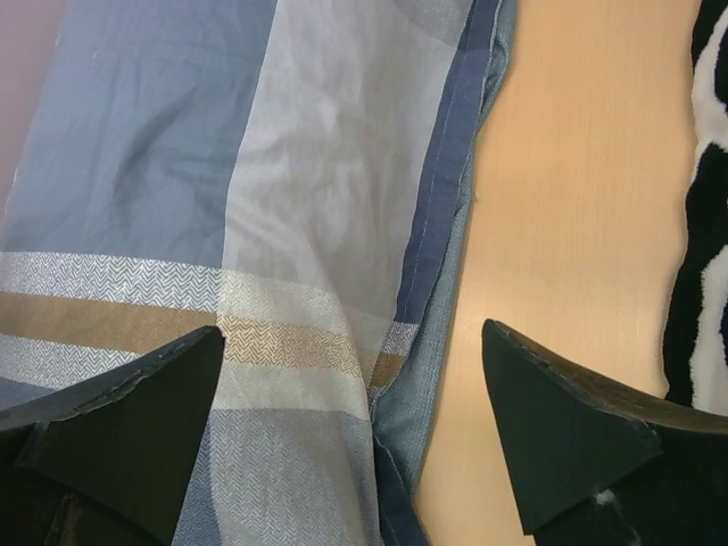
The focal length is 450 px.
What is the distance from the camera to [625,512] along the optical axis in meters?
0.068

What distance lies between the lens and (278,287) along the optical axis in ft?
0.875

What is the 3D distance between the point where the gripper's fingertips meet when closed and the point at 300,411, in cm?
14.3

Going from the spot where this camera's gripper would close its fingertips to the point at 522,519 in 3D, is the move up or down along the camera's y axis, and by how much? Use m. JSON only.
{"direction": "down", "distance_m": 0.042}

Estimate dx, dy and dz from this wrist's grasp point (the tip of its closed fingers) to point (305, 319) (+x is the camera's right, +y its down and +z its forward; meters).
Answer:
(-0.032, 0.007, 0.128)

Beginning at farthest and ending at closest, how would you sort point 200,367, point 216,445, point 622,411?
point 216,445, point 200,367, point 622,411

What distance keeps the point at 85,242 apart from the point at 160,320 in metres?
0.065

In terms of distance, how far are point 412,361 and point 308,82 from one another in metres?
0.205

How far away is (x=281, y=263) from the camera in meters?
0.268

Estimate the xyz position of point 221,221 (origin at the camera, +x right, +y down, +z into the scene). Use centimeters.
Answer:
(-8.2, -3.1, 25.5)

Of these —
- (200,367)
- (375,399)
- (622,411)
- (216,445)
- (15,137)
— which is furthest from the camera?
(15,137)

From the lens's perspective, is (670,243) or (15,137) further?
(15,137)

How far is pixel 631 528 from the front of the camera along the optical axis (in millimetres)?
69

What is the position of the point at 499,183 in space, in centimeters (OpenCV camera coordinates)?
(10.5, -7.2, 35.2)

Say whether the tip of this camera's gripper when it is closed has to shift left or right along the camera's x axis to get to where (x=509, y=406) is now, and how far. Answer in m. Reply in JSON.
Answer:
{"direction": "right", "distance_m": 0.044}

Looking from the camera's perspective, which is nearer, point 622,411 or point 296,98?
point 622,411

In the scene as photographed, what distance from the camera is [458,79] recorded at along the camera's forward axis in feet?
1.187

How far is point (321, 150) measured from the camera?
28.2 centimetres

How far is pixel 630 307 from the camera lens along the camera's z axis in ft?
0.966

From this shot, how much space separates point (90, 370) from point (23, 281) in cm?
7.9

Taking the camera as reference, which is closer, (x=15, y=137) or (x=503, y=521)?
(x=503, y=521)

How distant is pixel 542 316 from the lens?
0.317 metres

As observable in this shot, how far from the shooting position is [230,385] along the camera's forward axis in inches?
9.90

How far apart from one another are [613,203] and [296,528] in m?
0.296

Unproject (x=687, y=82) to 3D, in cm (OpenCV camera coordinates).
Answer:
(22.3, -13.5, 30.9)

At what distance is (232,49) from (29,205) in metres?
0.163

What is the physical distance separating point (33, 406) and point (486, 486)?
0.966 ft
